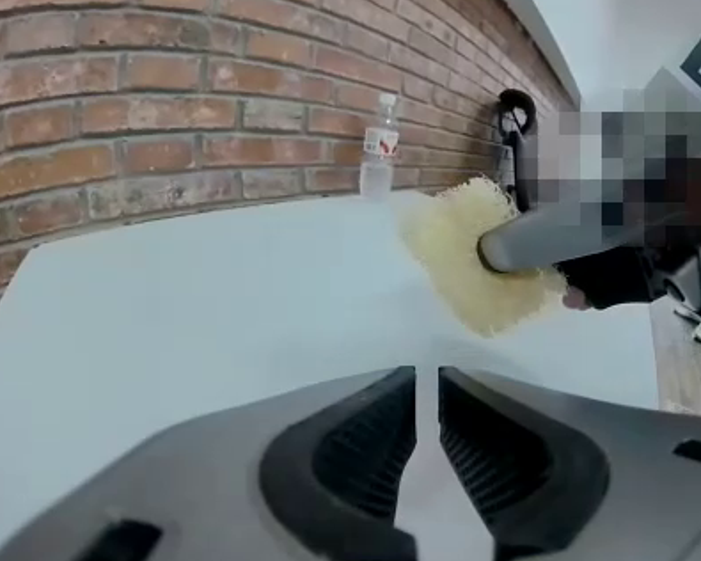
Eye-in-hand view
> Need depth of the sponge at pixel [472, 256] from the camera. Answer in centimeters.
About 13.1 cm from the camera.
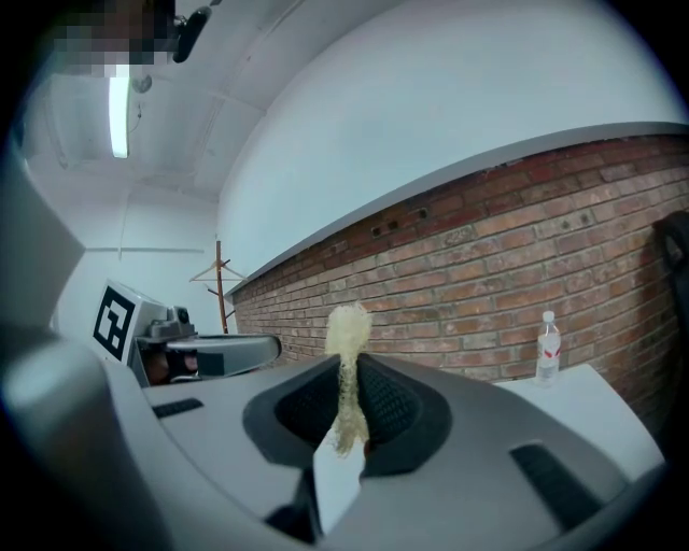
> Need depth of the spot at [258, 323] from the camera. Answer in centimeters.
About 140.6 cm from the camera.
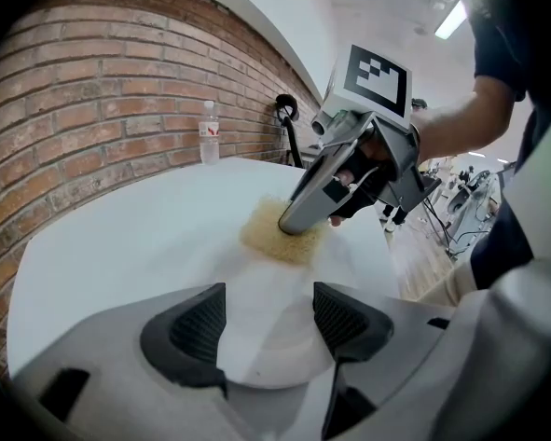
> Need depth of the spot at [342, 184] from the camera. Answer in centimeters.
About 10.9 cm from the camera.
